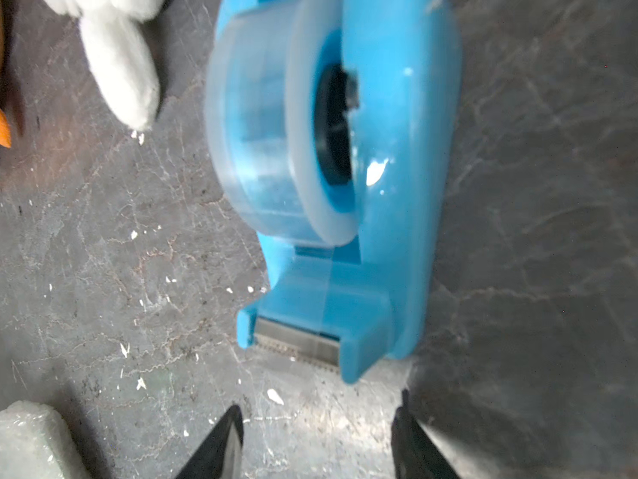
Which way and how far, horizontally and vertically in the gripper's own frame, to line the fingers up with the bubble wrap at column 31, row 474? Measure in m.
Left by 0.212 metres; down by 0.137 metres
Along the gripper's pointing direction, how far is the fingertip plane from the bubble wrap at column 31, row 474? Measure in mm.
~55 millimetres
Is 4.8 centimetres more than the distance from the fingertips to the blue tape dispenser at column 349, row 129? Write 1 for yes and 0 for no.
0
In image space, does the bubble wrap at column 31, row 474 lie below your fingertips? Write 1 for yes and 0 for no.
1
